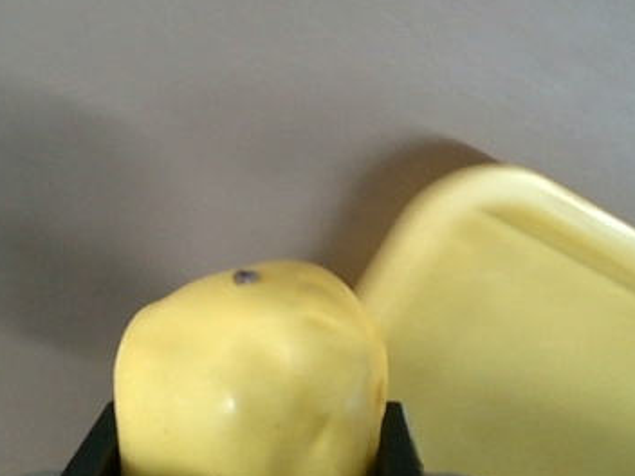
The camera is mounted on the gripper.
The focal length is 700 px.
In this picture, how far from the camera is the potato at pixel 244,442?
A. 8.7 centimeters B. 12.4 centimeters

B.

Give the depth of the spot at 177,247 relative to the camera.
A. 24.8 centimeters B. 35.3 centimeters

A.

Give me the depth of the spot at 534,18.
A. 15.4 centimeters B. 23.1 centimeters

B.

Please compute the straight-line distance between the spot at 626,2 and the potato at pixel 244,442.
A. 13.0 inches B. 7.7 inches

B.

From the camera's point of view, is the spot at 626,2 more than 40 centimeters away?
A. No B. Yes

A.

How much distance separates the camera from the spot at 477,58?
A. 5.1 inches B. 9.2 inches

B.

